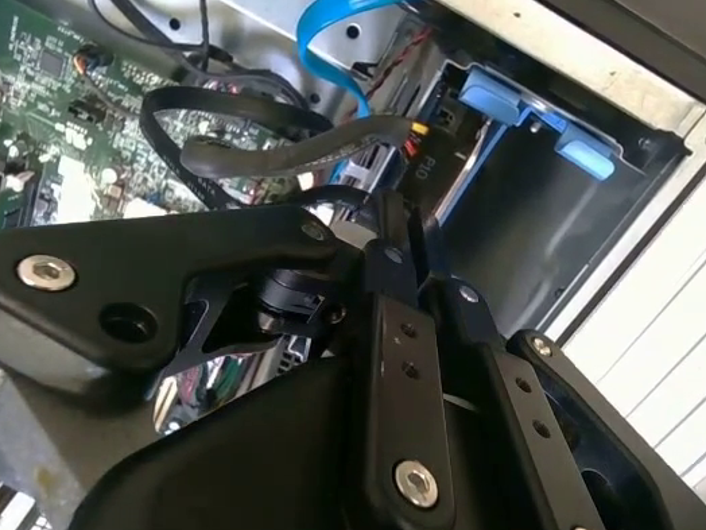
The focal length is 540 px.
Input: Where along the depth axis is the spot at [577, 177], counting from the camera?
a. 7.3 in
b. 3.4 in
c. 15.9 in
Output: a
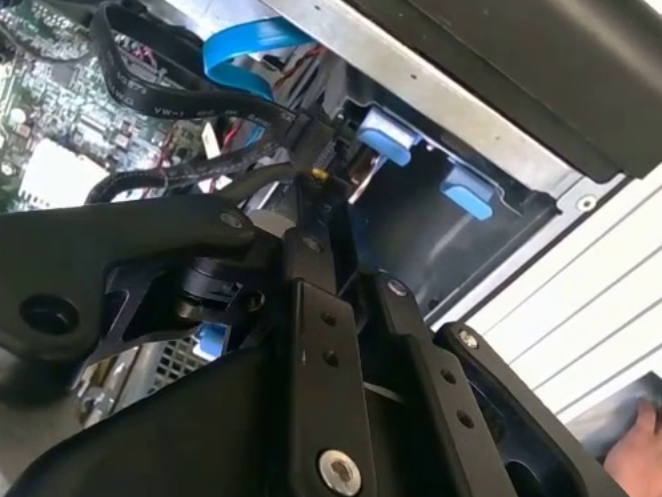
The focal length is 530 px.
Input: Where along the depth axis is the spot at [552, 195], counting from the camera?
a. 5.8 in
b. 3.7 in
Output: a
